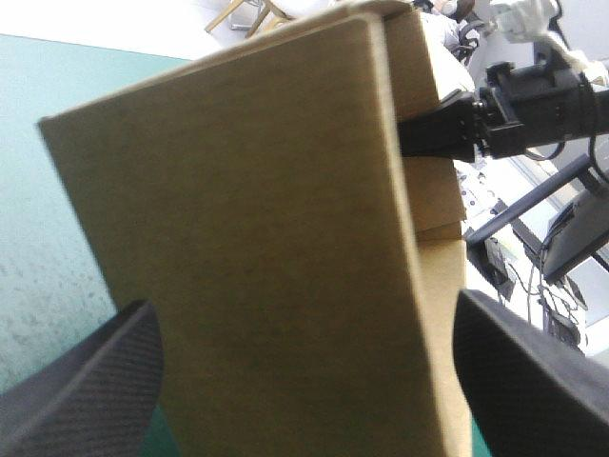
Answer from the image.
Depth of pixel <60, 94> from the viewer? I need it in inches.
Approximately 21.1 in

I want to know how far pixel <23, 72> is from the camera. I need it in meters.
Approximately 0.521 m

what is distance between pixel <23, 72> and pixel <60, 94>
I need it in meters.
Approximately 0.042 m

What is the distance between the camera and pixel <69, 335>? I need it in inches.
Approximately 13.9 in

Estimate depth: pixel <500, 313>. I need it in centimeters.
Approximately 10.0 cm

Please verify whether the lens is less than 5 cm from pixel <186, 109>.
No

